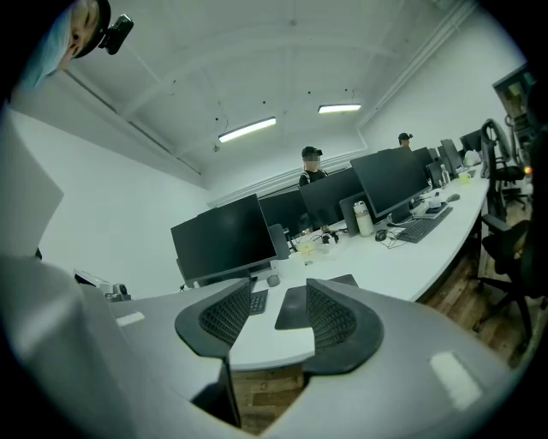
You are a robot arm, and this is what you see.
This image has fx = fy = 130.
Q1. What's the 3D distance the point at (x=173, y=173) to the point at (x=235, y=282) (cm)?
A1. Approximately 333 cm.

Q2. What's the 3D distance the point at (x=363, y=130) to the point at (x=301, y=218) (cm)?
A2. Approximately 420 cm.

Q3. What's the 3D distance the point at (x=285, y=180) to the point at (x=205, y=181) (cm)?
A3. Approximately 245 cm.

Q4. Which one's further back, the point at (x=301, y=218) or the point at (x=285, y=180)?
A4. The point at (x=285, y=180).

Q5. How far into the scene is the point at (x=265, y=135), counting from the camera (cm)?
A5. Approximately 329 cm.

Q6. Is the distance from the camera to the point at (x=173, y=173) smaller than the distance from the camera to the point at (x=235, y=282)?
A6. No.

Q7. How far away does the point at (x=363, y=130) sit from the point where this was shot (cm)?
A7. Approximately 311 cm.

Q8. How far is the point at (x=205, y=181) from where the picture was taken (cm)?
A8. Approximately 367 cm.

